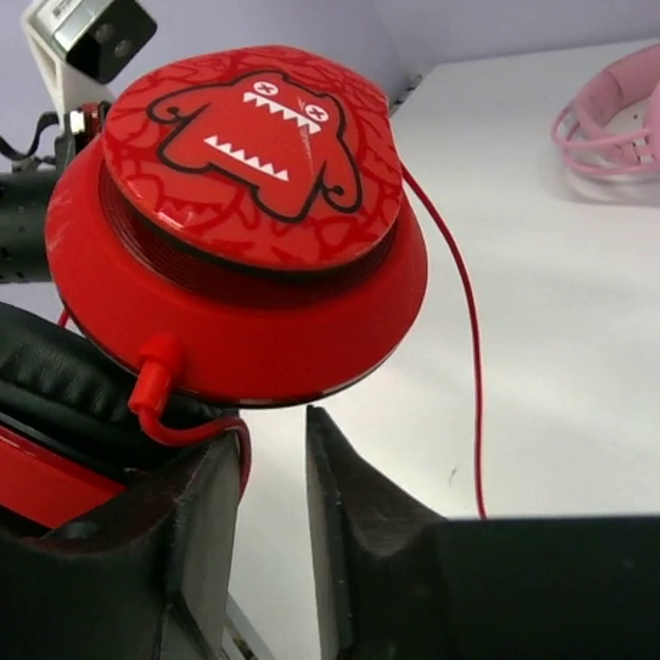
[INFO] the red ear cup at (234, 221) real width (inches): 3
